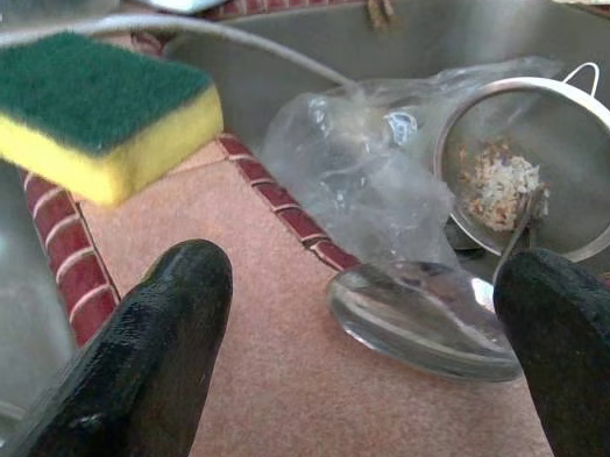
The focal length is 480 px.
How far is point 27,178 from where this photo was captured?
19.8 centimetres

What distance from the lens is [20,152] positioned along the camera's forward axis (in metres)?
0.189

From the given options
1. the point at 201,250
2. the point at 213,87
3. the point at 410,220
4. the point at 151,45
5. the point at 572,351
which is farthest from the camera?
the point at 410,220

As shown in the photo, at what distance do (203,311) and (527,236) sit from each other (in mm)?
381

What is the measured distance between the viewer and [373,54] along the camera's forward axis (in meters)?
0.450

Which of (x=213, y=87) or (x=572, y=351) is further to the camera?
(x=213, y=87)

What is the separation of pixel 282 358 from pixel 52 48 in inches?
7.19

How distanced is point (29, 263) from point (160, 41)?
178 millimetres

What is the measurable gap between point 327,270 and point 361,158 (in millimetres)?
244

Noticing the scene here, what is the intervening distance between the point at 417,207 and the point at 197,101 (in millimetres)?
206

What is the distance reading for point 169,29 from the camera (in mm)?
310

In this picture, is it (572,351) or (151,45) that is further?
(151,45)

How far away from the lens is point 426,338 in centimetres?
12.1

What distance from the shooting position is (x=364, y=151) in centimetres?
38.9

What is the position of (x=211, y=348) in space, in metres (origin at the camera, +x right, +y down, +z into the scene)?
(-0.018, 0.023, 0.090)

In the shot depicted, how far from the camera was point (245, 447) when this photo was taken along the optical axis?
0.113 m

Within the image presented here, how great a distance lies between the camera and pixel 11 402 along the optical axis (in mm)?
290

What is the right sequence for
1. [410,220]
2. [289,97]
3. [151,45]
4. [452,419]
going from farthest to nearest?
[289,97]
[410,220]
[151,45]
[452,419]

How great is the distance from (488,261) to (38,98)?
12.28 inches

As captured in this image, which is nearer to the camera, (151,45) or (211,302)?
(211,302)

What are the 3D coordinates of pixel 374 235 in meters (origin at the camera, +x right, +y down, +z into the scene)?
(0.050, 0.005, 0.334)

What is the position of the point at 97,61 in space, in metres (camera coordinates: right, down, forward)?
(-0.091, -0.074, 0.211)

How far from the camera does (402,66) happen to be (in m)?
0.478
